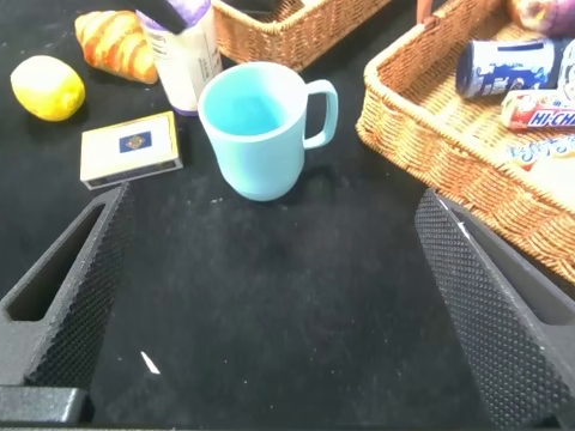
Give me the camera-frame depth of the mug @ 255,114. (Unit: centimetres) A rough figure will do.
The depth is 33cm.

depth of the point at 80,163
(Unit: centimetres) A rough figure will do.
38cm from the camera.

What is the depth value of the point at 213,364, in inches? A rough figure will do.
11in from the camera.

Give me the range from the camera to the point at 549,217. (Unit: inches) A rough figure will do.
About 11in from the camera.

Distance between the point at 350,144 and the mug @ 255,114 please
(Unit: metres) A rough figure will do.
approx 0.10m

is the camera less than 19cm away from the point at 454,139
Nope.

